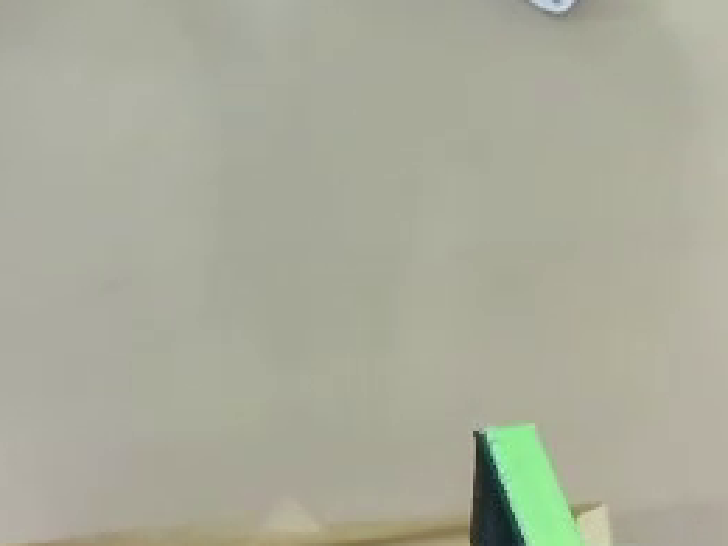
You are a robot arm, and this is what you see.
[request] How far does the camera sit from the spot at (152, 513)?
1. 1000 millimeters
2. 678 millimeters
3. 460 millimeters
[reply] 3
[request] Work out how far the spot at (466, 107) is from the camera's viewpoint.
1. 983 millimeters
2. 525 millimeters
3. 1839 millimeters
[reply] 2
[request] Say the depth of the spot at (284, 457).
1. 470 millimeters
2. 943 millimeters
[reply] 1
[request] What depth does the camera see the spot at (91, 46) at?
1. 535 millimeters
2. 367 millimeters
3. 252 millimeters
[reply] 1
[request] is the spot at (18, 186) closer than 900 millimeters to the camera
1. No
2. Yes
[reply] 2
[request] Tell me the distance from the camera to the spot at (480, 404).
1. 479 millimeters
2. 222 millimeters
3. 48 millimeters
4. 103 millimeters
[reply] 1
